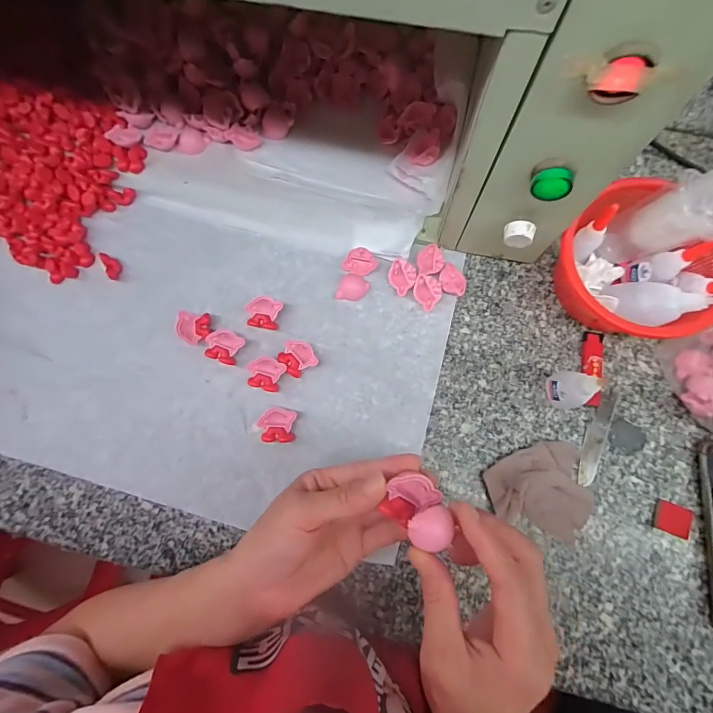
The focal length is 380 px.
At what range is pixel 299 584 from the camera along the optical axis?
24.1 centimetres

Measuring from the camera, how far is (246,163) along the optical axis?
0.424 m

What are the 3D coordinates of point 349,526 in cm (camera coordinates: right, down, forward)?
(-0.5, 11.8, 26.3)

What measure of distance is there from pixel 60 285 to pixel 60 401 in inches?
5.03

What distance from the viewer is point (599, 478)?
368 millimetres

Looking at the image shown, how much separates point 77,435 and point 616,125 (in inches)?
20.41

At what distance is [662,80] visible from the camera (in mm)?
195

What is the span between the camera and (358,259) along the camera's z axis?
1.327ft

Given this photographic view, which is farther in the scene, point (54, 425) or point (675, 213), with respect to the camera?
point (54, 425)

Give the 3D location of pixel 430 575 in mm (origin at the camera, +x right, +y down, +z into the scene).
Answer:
(41, 123, 212)

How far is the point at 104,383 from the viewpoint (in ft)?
1.283

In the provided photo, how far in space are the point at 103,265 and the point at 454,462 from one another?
428 millimetres

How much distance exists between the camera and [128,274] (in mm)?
420

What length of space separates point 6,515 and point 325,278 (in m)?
0.397

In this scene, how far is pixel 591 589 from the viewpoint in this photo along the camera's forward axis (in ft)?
1.143

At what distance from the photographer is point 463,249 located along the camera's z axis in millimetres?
404

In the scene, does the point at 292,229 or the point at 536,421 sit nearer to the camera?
the point at 536,421

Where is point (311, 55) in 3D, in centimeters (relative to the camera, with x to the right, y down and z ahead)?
(-4.9, -33.0, 41.6)

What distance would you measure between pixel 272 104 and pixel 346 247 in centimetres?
17.9

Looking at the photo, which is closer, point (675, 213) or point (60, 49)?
point (675, 213)

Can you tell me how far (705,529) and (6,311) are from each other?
0.732 m
